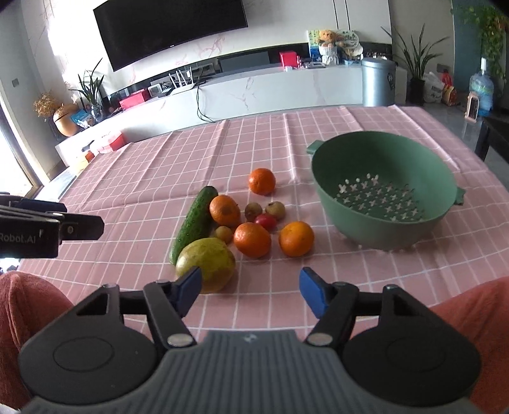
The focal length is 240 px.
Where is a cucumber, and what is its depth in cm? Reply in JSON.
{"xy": [197, 224], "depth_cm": 32.0}
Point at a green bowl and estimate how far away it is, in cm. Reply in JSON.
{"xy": [401, 163], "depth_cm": 31.5}
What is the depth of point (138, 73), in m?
1.672
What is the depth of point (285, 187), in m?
0.387
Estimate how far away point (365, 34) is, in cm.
135.2
